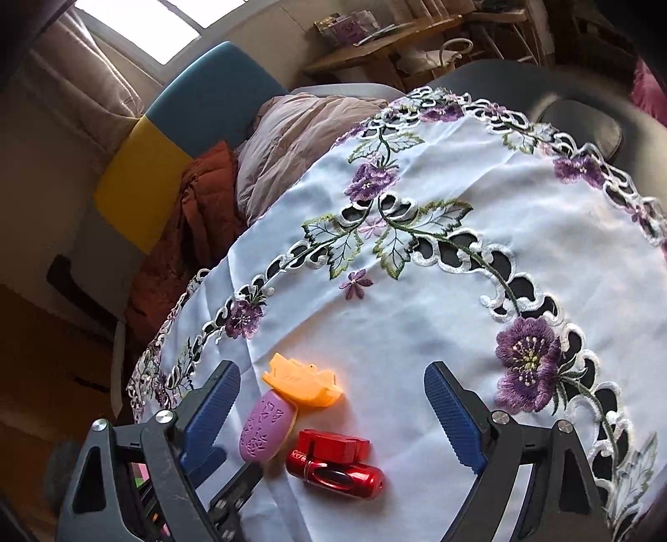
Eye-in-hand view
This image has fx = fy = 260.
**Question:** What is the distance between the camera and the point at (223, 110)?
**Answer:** About 23.8 inches

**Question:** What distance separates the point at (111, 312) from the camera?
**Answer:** About 31.5 inches

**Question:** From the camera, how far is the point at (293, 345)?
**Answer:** About 8.9 inches

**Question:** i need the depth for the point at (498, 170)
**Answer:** About 7.0 inches

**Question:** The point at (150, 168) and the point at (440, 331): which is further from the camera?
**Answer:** The point at (150, 168)

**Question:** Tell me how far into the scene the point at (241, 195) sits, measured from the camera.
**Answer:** About 19.8 inches

